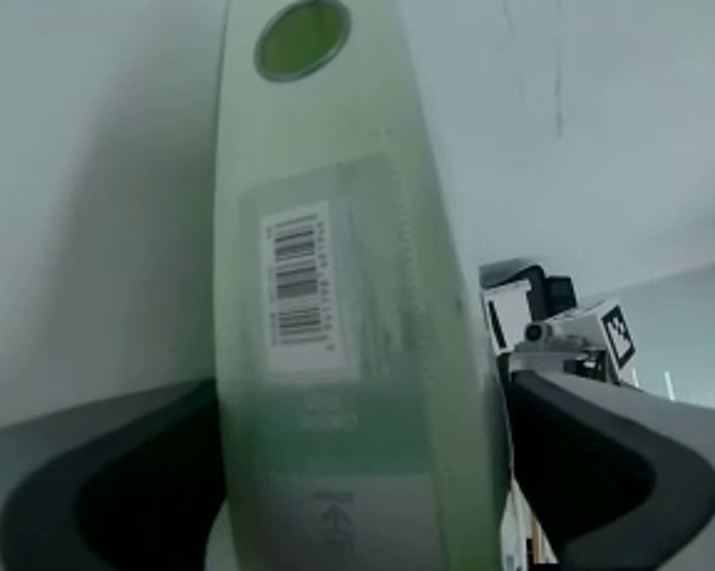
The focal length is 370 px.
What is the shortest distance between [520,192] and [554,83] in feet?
1.82

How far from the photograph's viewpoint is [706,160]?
3.561ft

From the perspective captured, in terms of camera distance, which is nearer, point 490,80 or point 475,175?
point 490,80

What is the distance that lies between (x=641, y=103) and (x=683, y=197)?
3.197ft

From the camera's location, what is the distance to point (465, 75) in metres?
0.71

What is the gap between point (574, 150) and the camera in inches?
39.70

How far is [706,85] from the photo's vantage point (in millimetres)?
700

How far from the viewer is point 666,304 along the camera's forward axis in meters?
1.87

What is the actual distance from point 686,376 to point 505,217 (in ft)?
5.16

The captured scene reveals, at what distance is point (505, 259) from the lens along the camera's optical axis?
199.4cm

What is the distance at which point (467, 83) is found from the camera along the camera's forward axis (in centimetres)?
73.2

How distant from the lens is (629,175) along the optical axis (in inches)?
46.21

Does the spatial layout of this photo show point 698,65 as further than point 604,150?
No

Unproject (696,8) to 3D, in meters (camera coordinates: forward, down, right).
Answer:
(0.477, -0.546, 0.736)

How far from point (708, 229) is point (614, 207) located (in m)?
1.03

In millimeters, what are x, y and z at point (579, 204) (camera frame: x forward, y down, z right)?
(1390, -303, 928)

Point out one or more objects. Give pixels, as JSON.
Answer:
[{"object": "sheet", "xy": [328, 306]}]

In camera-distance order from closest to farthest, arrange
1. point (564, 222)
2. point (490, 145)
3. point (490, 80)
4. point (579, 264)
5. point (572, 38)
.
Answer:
point (572, 38), point (490, 80), point (490, 145), point (564, 222), point (579, 264)
